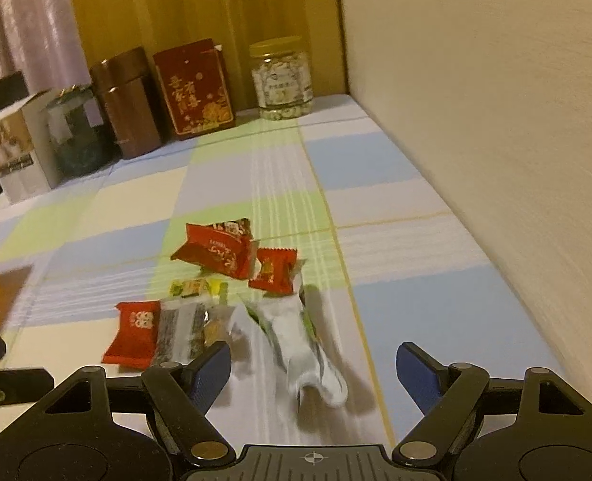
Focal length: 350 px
Comparing the table @ x=409, y=181 with the white-green packet @ x=302, y=345, the nearer to the camera is the white-green packet.
The picture puts pixel x=165, y=77 at a depth of 534 mm.
Pixel x=15, y=377 appears at a camera distance of 132 mm.
The nearer to the camera, of pixel x=519, y=324 and pixel x=110, y=188, is pixel x=519, y=324.
The distance from the white-green packet @ x=302, y=345 to pixel x=127, y=262 is 233 mm.
From pixel x=420, y=173 to the table @ x=409, y=181 it is 24 mm.
Looking through the camera, pixel x=127, y=262 is about 346 mm away.
The distance of pixel x=110, y=188 from pixel x=165, y=77 is about 208 mm.
